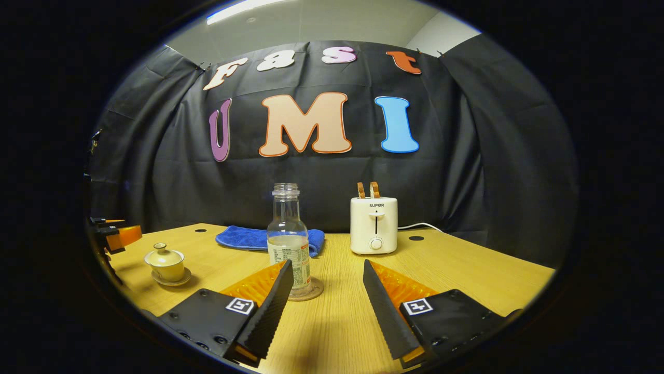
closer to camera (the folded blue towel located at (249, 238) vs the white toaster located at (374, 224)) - the white toaster
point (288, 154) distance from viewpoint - 66cm
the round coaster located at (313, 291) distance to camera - 24cm
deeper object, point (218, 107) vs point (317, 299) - point (218, 107)
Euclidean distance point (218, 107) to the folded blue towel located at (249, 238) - 87cm
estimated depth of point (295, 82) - 65cm
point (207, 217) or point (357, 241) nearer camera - point (357, 241)
